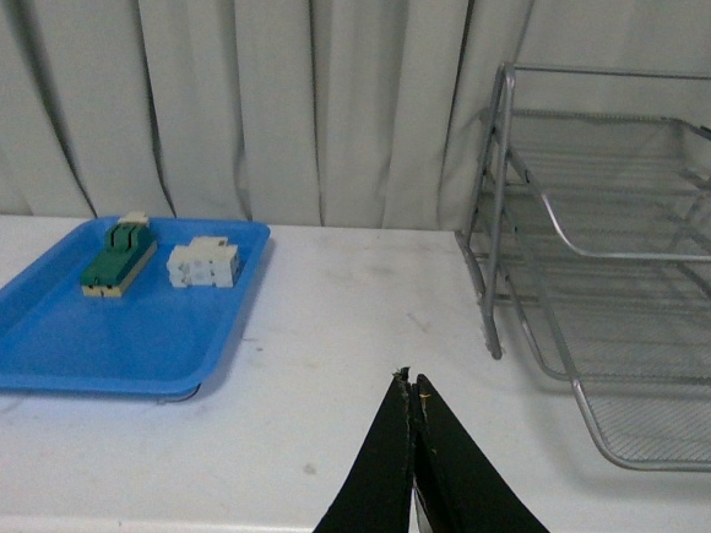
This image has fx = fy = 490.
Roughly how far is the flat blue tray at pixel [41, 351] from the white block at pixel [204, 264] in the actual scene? Around 188 millimeters.
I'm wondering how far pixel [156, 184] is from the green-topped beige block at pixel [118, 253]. Around 138 millimeters.
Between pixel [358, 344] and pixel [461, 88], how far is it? Around 348 millimeters.
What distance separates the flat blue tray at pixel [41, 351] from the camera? Around 494 millimeters.
